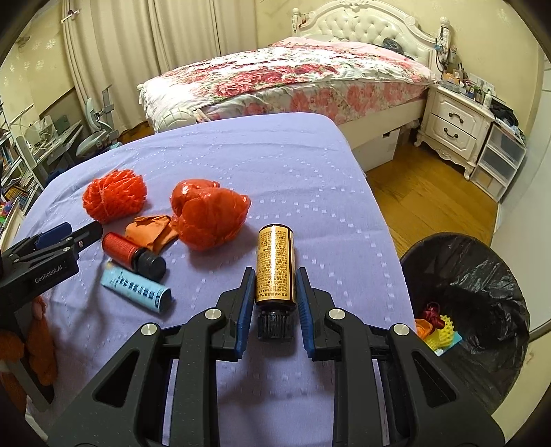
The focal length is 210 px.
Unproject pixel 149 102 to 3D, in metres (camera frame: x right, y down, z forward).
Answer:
(-0.463, -0.435, 0.583)

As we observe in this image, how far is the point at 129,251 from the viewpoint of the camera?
0.133 m

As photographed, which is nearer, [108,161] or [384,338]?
[384,338]

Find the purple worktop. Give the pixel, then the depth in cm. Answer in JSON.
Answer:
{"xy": [240, 165], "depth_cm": 21.9}

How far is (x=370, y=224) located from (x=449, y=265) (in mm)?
197

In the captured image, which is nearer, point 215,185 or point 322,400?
point 322,400

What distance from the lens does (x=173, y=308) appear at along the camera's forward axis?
12.4cm

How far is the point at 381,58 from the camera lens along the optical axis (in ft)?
3.023

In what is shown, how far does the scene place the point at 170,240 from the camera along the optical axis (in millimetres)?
162

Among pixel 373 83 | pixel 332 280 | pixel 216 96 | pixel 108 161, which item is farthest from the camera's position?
pixel 373 83

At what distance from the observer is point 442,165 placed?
119.2 centimetres

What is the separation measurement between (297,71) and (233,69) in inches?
10.47

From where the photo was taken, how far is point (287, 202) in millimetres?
178

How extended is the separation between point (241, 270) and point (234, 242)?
25 millimetres

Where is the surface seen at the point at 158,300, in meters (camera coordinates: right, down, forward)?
(-0.076, 0.050, 0.115)

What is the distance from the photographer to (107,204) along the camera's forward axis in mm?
162

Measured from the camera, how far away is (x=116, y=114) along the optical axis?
177.1 centimetres

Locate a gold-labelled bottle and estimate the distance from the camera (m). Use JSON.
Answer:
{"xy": [275, 265], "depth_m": 0.113}

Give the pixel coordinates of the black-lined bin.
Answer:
(482, 275)

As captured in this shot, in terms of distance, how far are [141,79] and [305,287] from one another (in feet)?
9.337
